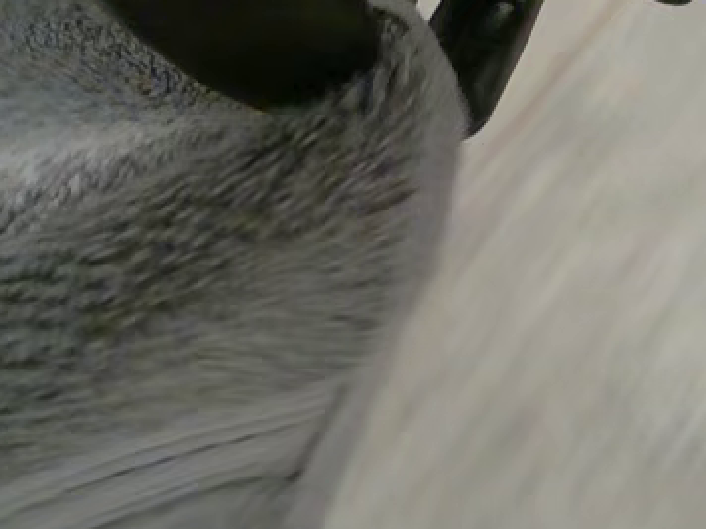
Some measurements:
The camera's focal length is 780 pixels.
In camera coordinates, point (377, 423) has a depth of 58.7 cm.
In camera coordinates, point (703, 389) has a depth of 51.2 cm.
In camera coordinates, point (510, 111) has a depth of 63.4 cm.
